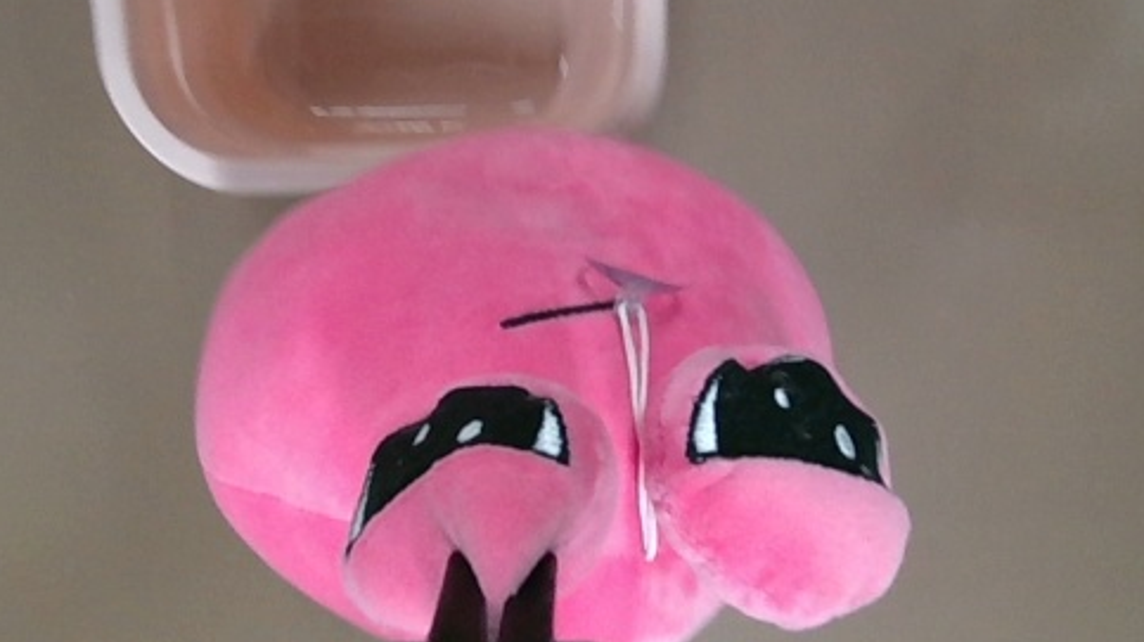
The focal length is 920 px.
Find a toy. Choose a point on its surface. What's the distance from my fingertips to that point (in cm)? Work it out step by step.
Where the fingertips would meet: at (501, 602), depth ~ 16.4 cm
Toy: at (517, 347), depth ~ 21.7 cm
Ahead = object depth - fingertip depth = 21.7 - 16.4 = 5.3 cm
Right of the fingertips ~ 0.0 cm
Down from the fingertips ~ -4.1 cm
Distance = sqrt(ahead**2 + right**2 + down**2) = sqrt(5.3**2 + 0.0**2 + (-4.1)**2) = 6.7 cm
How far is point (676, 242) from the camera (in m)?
0.24
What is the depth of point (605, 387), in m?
0.21
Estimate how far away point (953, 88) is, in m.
0.54
